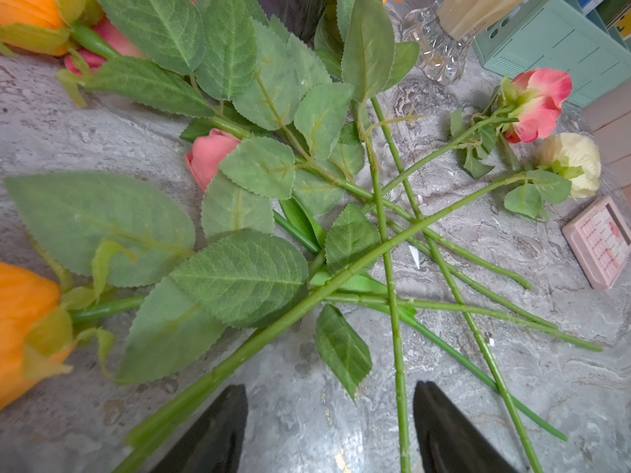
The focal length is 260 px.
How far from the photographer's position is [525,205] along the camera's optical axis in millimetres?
247

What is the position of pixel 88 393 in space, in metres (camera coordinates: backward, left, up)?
(-0.109, 0.090, -0.058)

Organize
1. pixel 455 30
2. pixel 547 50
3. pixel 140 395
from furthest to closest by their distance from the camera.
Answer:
pixel 547 50 > pixel 455 30 > pixel 140 395

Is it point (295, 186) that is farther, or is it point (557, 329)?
point (557, 329)

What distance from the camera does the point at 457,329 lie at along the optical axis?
0.193 metres

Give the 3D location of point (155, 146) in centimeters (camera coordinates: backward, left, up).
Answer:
(-15.1, 8.6, 4.6)

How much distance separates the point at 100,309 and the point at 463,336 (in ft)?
0.708

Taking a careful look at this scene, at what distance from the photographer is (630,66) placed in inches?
15.58

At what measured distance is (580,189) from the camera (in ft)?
0.956

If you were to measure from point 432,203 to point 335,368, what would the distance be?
161mm

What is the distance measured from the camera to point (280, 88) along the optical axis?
5.84 inches

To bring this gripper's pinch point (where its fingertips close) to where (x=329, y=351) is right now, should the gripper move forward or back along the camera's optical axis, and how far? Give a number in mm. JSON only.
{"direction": "forward", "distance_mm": 31}

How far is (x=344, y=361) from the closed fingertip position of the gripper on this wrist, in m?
0.032

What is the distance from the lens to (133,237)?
0.357 feet

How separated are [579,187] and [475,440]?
36.4 cm

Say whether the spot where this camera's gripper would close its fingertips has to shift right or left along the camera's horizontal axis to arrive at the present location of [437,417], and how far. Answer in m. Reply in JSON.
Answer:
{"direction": "right", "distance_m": 0.029}

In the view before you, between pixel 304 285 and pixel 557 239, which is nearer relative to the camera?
pixel 304 285

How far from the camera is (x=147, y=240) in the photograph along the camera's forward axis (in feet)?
0.362

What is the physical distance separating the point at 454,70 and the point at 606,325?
0.321m

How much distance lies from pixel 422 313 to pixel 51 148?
226mm

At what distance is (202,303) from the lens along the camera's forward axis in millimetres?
104

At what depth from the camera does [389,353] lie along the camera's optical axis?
0.165m

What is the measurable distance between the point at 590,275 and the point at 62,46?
1.564ft

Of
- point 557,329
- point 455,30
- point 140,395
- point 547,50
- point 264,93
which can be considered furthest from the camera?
point 547,50

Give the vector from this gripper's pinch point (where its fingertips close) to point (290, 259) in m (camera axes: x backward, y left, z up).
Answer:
(-0.032, 0.017, 0.042)

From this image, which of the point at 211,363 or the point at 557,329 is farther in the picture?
the point at 557,329

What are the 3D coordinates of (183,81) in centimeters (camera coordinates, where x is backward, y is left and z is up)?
(-13.8, 6.6, 7.3)
